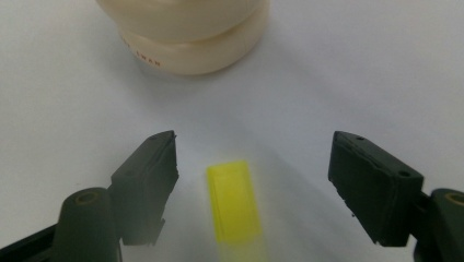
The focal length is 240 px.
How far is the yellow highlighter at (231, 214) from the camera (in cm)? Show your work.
True span: about 2.4 cm
Endpoints: (214, 218), (256, 210)
Span in pixels = sqrt((256 - 214)^2 + (218 - 210)^2) = 43 px
Depth = focal length * true span / span in pixels = 240 * 2.4 / 43 = 13.4 cm
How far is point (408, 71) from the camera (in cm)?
15.9
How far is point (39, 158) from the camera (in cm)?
14.9
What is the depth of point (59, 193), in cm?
14.2
